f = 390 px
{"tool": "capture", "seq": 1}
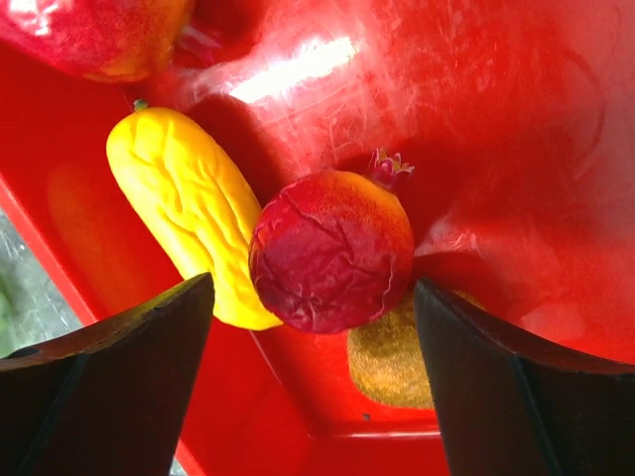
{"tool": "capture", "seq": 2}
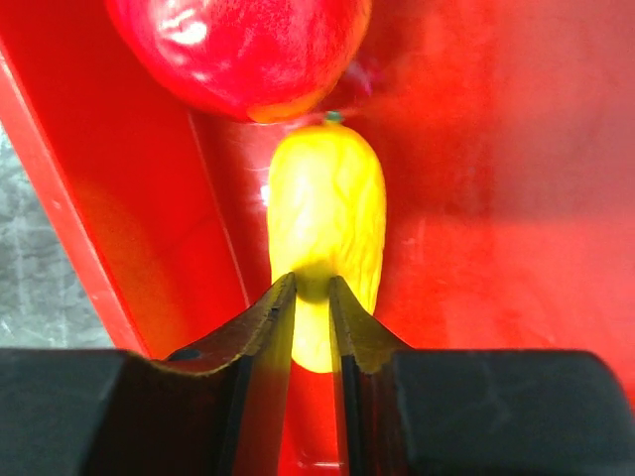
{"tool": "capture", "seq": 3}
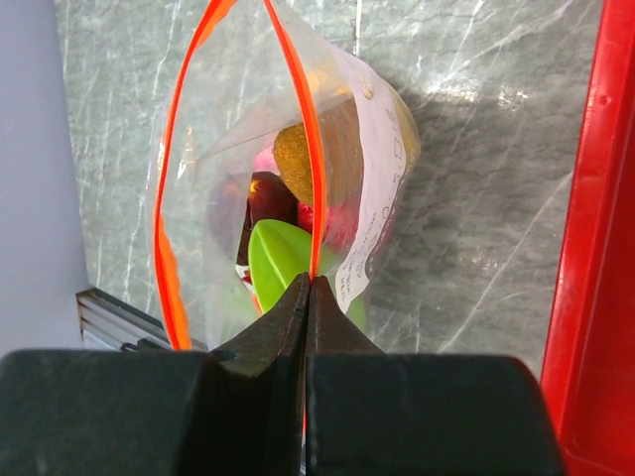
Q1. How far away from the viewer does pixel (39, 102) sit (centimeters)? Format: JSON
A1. {"value_cm": 58.2}

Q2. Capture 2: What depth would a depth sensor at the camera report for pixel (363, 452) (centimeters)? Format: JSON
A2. {"value_cm": 5.7}

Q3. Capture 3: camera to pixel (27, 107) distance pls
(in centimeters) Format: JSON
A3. {"value_cm": 57.2}

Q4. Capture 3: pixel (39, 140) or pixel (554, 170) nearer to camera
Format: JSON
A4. {"value": "pixel (554, 170)"}

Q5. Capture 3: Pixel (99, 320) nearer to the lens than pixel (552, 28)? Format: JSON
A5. {"value": false}

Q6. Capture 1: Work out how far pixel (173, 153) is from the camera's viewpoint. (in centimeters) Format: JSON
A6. {"value_cm": 16.4}

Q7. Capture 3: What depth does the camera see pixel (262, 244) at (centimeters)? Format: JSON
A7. {"value_cm": 23.0}

